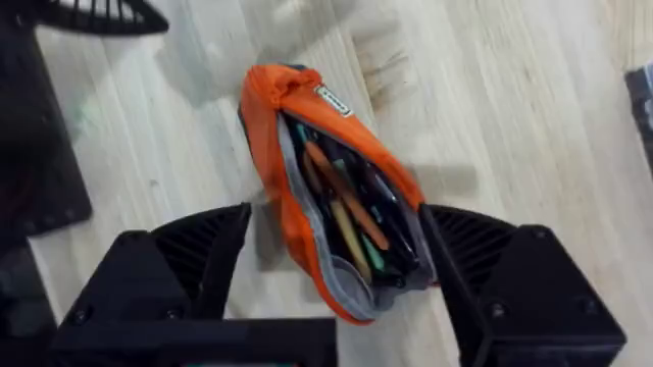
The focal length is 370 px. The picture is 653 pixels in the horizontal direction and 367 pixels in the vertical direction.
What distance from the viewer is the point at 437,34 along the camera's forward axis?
1.138 ft

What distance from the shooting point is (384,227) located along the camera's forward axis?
0.329 m

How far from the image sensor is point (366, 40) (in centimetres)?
34.9

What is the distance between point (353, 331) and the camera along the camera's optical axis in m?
0.360

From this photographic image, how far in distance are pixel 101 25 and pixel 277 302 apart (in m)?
0.271

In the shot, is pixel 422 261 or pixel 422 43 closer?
pixel 422 261

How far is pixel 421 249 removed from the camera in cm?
31.4

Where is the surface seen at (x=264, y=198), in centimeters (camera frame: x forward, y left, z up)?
(35.8, 6.3, -1.9)

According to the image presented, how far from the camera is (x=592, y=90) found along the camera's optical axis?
0.345 metres

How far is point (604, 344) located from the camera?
102 millimetres

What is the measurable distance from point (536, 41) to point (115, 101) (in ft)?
1.314

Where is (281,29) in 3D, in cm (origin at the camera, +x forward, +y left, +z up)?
(35.1, 4.7, 14.0)

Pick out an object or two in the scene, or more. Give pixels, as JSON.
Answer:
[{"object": "bag", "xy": [305, 184]}]

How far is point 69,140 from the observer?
362 mm

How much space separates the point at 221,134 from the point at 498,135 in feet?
0.855

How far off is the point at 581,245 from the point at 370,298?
209 mm

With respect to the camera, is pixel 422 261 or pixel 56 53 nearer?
pixel 422 261

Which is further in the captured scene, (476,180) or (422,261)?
(476,180)
